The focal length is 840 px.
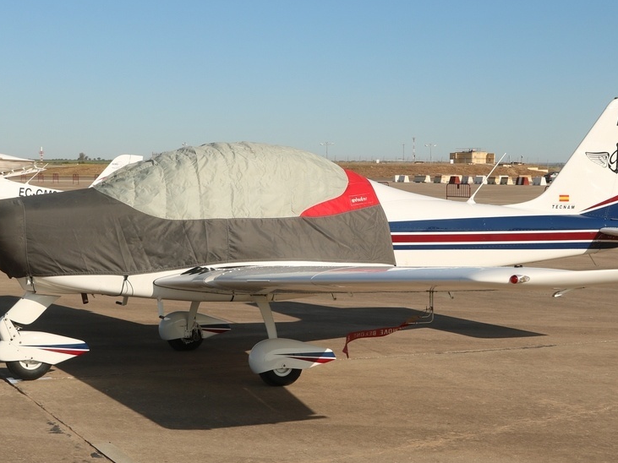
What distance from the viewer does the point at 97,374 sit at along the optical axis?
7.78 meters

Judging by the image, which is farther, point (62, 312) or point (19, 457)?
point (62, 312)

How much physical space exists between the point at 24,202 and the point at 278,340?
250cm

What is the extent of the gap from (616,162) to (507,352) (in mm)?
3009

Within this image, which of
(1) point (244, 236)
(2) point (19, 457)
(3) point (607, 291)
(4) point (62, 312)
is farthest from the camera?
(3) point (607, 291)

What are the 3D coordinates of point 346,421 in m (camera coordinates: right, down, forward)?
(0.28, 1.44, 6.36)

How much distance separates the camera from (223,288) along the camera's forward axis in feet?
23.5

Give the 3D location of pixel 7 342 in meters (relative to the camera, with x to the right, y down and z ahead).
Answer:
(-2.61, 0.97, 7.41)

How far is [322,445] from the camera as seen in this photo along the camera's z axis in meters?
5.74

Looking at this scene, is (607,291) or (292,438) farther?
(607,291)

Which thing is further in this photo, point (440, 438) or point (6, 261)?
point (6, 261)

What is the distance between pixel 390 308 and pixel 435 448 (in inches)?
246

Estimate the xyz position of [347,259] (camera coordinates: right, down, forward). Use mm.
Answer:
(365, 272, 8073)

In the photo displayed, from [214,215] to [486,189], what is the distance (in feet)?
173

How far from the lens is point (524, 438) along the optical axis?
5832 millimetres

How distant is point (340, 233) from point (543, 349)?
2.64 meters

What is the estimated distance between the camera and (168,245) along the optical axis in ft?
24.8

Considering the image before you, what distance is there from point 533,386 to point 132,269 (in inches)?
145

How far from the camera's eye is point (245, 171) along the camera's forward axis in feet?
26.1

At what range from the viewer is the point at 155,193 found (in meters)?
7.66

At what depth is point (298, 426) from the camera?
6224mm

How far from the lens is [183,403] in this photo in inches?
267

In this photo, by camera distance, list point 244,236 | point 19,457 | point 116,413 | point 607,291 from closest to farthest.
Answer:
1. point 19,457
2. point 116,413
3. point 244,236
4. point 607,291
